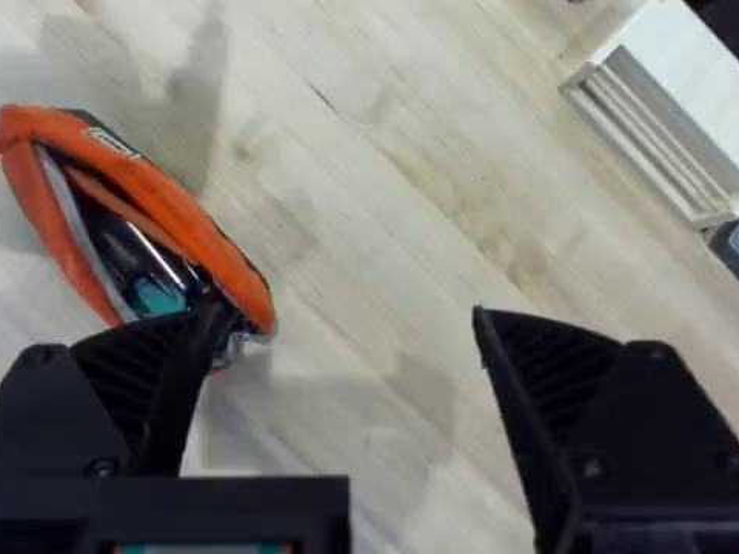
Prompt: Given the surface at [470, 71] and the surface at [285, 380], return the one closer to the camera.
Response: I'd say the surface at [285, 380].

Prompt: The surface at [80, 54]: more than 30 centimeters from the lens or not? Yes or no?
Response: yes

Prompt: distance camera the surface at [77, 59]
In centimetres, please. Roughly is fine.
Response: The camera is 43 centimeters from the surface at [77, 59].

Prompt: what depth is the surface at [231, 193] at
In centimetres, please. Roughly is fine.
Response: It's roughly 45 centimeters from the lens.

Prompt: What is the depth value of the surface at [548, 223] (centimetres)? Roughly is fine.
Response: It's roughly 50 centimeters from the lens.

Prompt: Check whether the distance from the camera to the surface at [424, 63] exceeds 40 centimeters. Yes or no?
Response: yes

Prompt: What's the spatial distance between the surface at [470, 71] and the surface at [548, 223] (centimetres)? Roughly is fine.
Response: Estimated: 15 centimeters.

